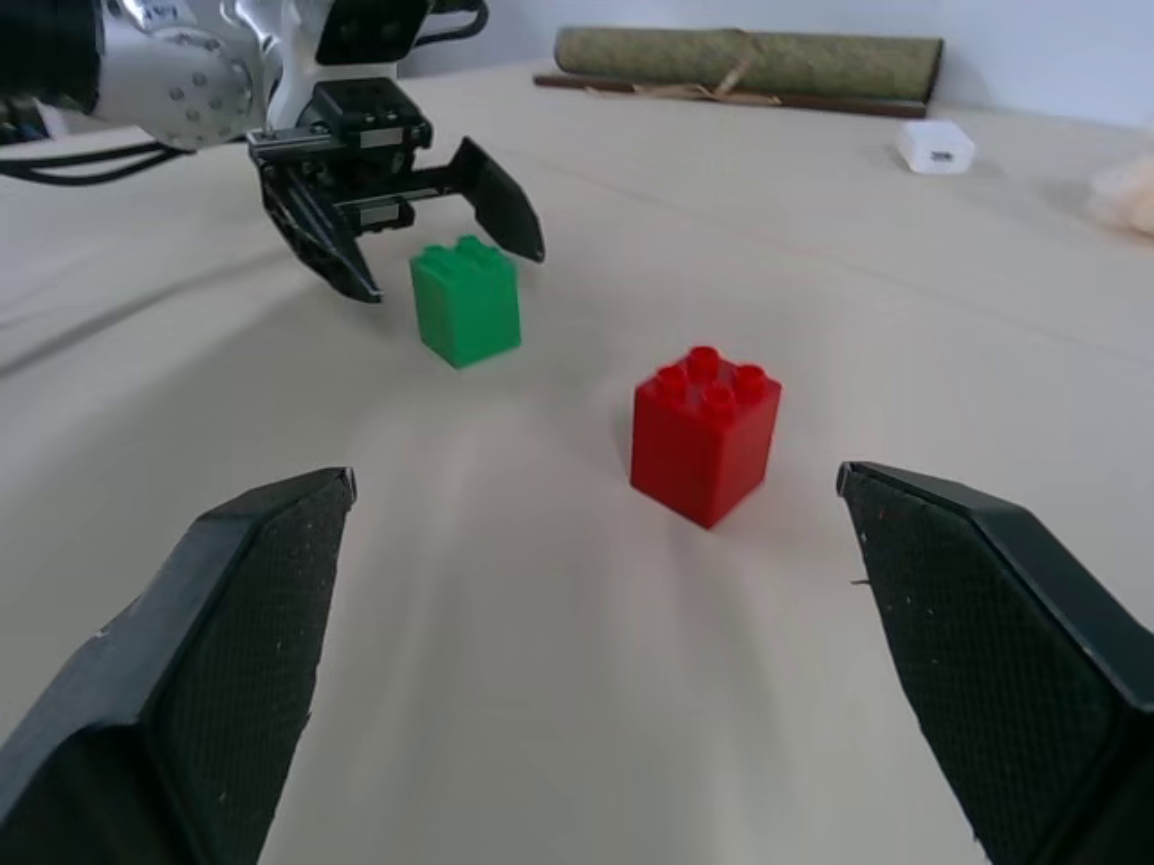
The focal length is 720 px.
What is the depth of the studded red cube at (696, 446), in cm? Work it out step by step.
Real size: about 4.8 cm
Edge pixels: (683, 515), (716, 351)
Apparent size = sqrt((716 - 683)^2 + (515 - 351)^2) = 167 px
Depth = focal length * real size / apparent size = 720 * 4.8 / 167 = 20.7 cm
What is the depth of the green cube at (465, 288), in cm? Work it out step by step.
Real size: about 4.7 cm
Edge pixels: (459, 241), (475, 361)
Apparent size = sqrt((475 - 459)^2 + (361 - 241)^2) = 121 px
Depth = focal length * real size / apparent size = 720 * 4.7 / 121 = 28.0 cm
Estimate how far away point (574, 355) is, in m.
0.288
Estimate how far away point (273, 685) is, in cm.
7.3
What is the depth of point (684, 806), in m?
0.143
